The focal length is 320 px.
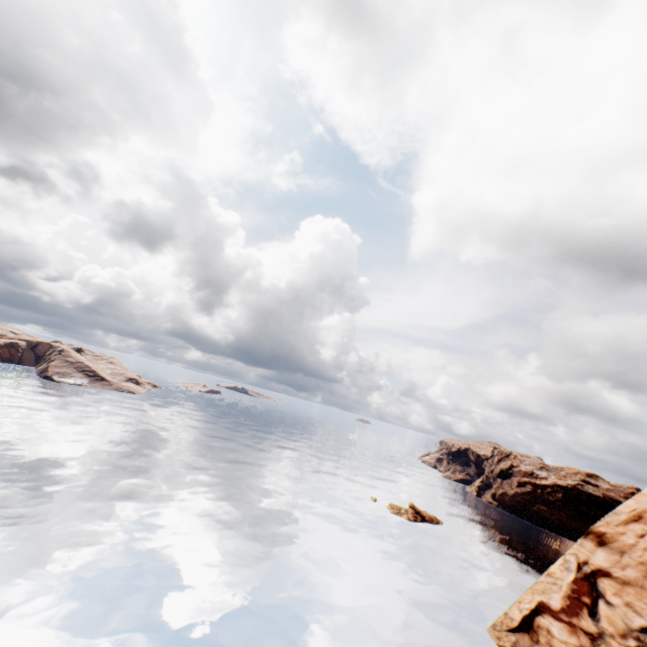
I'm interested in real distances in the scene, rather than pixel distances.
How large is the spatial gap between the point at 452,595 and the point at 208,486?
34.6m

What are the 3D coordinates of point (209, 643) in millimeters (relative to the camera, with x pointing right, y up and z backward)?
(-7614, -21419, -21656)

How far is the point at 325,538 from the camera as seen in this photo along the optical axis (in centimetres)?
4184

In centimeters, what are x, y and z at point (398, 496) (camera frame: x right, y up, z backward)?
(1670, -3845, -7175)

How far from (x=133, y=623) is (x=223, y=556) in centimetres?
1110

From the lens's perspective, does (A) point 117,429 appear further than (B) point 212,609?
Yes

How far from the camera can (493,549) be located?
178 feet

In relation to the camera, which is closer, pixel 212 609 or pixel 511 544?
pixel 212 609

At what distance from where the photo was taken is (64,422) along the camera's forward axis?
6206cm

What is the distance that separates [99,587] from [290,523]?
24.2m

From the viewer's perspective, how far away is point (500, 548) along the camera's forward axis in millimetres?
55594

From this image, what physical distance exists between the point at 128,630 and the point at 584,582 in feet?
136

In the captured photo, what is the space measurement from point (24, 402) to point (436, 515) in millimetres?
88534

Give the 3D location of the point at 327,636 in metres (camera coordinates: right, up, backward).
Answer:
(0.27, -24.21, -25.03)

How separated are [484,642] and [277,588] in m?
19.4

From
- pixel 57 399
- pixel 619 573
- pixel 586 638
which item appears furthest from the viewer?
pixel 57 399

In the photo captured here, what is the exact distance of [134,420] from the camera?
258 ft

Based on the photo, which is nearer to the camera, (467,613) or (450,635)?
(450,635)

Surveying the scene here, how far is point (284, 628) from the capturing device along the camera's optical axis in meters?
24.8

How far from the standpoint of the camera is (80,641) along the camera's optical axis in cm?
1941

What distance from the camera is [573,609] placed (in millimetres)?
30484

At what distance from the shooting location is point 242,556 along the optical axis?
3281 centimetres

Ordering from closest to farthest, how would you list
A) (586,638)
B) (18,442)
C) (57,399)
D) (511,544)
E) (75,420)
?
(586,638) < (18,442) < (511,544) < (75,420) < (57,399)
